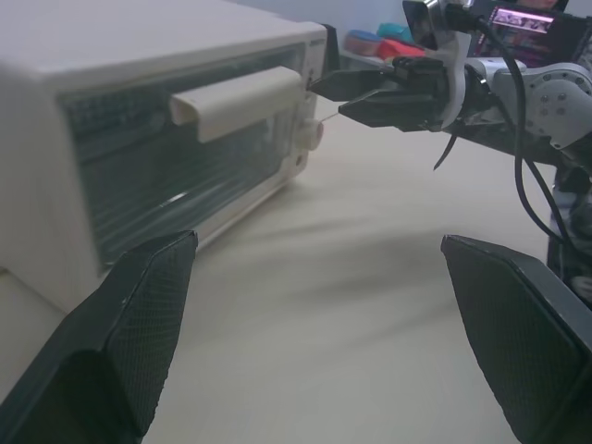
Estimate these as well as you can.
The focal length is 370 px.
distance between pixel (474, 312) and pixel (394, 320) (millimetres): 220
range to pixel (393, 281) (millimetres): 330
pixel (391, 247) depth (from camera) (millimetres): 369
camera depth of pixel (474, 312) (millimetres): 84
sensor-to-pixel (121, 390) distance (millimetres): 61
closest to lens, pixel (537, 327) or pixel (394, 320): pixel (537, 327)
